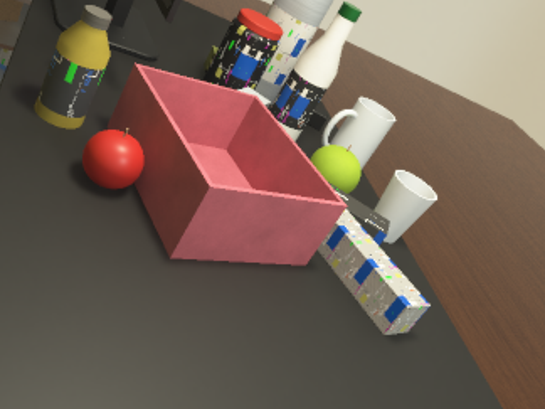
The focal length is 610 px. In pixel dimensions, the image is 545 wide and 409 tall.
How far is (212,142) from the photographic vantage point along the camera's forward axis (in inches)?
32.17

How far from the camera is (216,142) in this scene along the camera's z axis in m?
0.820

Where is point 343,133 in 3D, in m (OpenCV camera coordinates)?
(0.112, -0.112, 0.969)

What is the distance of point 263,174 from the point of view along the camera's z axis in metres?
0.771

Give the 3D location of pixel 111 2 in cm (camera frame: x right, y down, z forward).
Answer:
(-26.5, -33.4, 98.8)

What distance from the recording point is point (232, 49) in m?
0.934

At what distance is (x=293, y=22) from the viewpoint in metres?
0.998

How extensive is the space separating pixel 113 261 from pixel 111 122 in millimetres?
238

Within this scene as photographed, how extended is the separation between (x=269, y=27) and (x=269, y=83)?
13.7cm

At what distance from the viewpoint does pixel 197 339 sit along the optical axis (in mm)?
520

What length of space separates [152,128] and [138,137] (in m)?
0.029

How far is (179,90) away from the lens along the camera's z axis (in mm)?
735

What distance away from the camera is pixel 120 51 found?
933mm

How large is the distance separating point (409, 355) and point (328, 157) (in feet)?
0.983

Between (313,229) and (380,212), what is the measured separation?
214 mm

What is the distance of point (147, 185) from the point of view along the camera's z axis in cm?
63.8

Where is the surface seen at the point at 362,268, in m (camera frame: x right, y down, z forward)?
(0.101, 0.071, 0.697)

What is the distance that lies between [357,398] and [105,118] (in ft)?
1.434
